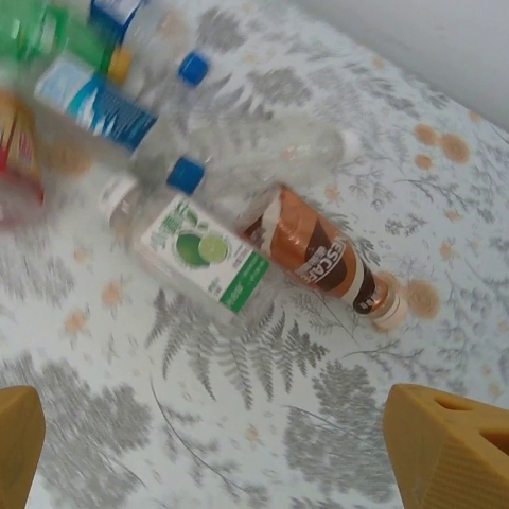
Q1. How should the gripper move sideways to line up with the bottle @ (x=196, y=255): to the left or to the right?
[A] right
[B] left
A1. B

Q2. Toward which side edge of the image should the lime label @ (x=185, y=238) be moved to line up with the gripper?
[A] left
[B] right
A2. B

